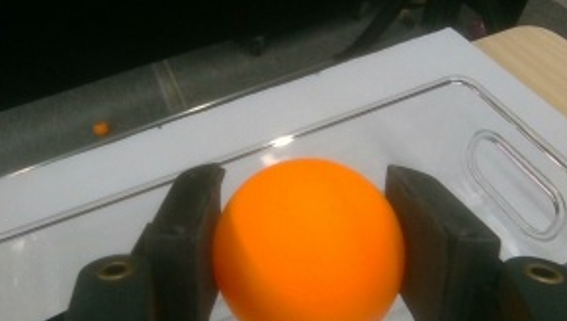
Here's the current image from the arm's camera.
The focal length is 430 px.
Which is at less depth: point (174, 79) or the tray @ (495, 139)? Looks like the tray @ (495, 139).
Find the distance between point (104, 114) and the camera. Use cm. Close to 124.7 cm.
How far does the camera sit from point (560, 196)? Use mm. It's roughly 178 mm from the lens.
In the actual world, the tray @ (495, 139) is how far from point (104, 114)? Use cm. I get 123.0 cm.
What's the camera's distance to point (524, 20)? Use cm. Maybe 157.4 cm.
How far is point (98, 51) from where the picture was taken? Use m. It's about 1.154 m away.
